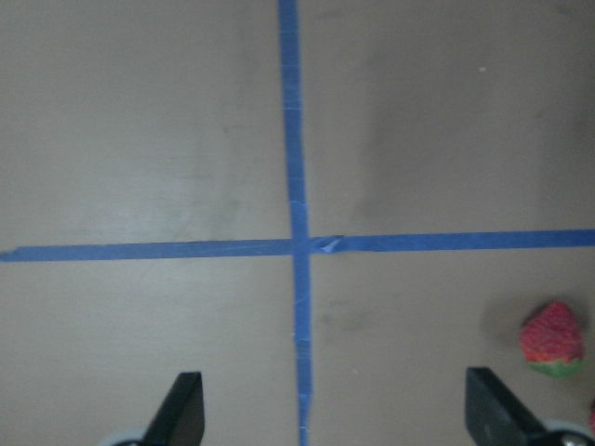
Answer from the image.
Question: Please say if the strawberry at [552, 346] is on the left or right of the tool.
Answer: right

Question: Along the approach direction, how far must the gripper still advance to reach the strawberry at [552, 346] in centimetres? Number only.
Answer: 7.7

